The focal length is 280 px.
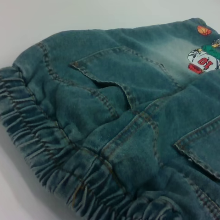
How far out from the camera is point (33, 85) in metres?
0.295

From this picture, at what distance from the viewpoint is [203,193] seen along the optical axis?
261 millimetres

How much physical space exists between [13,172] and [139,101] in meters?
0.160

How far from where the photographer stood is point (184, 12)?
63.1cm

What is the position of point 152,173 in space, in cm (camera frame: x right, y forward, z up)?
(3.9, 25.8, -5.8)

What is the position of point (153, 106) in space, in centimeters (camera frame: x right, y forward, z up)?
(4.9, 31.7, 0.3)

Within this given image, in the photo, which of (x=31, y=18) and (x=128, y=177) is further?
(x=31, y=18)

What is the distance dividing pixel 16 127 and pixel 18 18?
0.692 ft

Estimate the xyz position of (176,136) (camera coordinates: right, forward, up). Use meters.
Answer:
(0.072, 0.308, -0.028)

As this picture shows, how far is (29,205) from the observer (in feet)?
0.753

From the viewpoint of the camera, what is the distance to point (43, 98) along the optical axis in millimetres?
288

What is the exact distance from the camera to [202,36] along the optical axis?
0.539 meters

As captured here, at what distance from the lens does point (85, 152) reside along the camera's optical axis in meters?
0.242

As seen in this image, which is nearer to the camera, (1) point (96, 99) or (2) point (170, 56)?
(1) point (96, 99)

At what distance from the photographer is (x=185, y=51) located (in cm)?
48.3

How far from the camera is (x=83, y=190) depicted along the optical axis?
0.723 feet

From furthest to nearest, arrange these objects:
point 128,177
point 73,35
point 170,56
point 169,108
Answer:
point 170,56, point 73,35, point 169,108, point 128,177

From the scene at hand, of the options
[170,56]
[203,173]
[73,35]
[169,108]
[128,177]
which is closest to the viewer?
[128,177]

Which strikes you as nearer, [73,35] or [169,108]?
[169,108]

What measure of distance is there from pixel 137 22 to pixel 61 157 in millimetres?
353

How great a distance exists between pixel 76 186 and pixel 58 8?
32.9 cm

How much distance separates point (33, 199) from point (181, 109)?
0.639 feet
